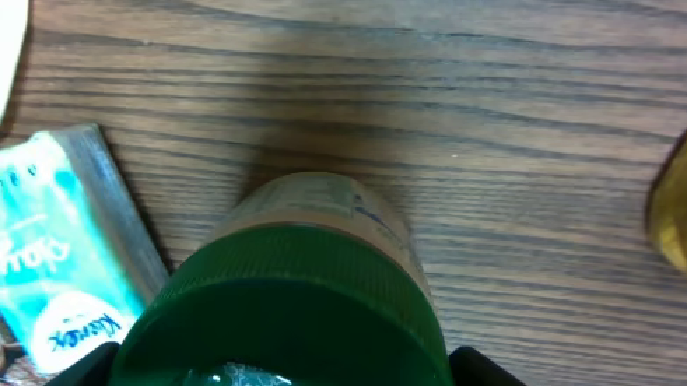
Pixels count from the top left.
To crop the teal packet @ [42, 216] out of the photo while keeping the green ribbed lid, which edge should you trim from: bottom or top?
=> top
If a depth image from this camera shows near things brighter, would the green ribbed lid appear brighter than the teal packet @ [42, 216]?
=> yes
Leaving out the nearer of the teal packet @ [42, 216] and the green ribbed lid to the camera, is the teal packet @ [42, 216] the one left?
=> yes
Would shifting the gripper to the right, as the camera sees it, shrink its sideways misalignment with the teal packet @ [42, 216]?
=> no
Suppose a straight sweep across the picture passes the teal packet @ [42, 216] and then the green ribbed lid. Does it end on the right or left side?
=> right
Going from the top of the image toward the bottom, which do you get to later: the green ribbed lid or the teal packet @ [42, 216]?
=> the green ribbed lid
